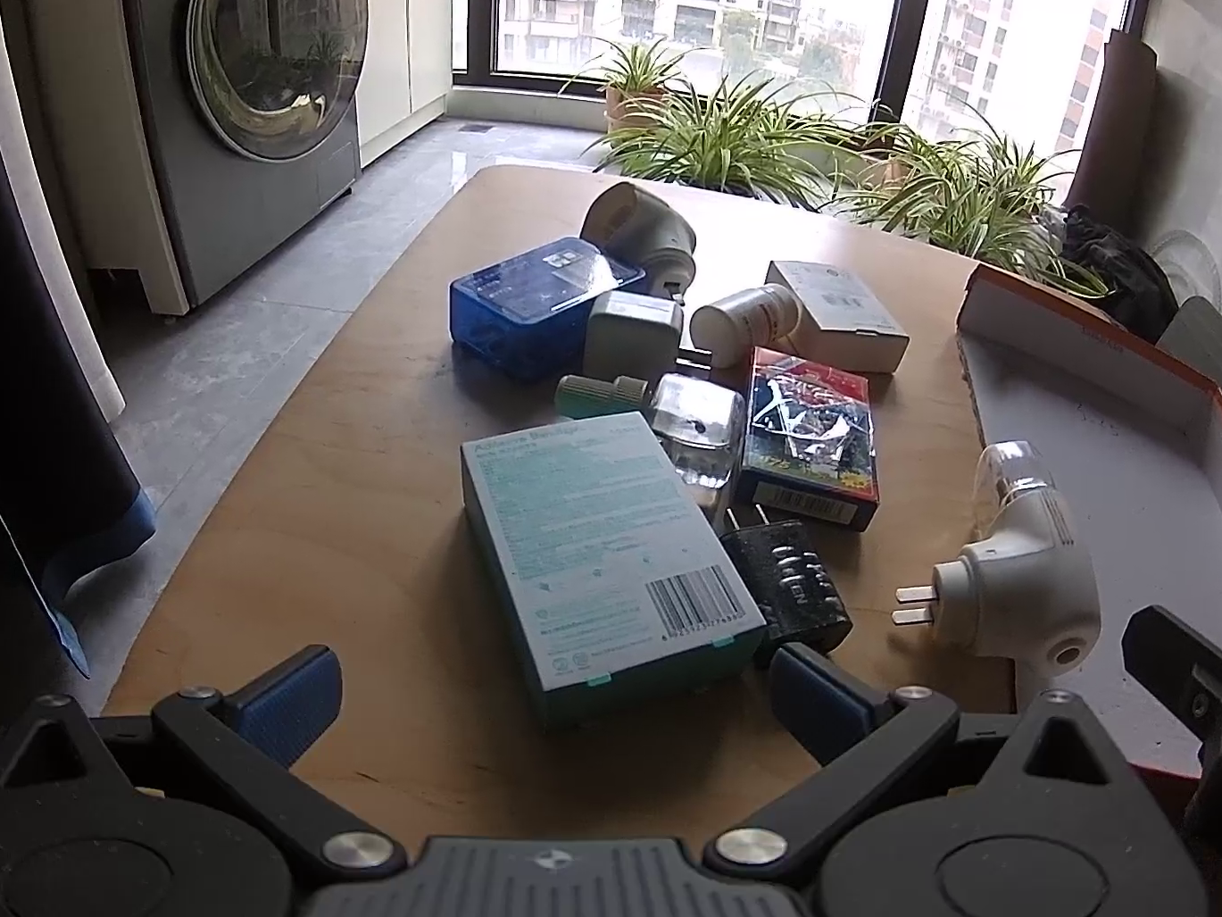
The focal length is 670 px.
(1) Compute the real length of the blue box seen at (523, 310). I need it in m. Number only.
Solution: 0.097
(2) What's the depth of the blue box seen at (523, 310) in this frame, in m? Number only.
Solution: 0.282
